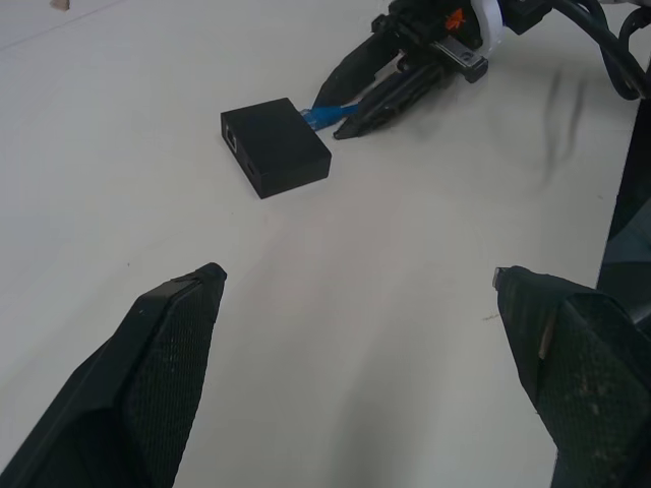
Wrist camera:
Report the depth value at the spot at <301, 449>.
Depth: 0.152 metres.
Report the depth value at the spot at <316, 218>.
Depth: 0.215 metres.
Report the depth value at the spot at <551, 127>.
Depth: 0.286 metres.
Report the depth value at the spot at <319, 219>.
Depth: 0.215 metres.
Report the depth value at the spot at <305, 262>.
Depth: 0.199 metres.
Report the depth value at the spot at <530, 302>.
Depth: 0.083 metres.
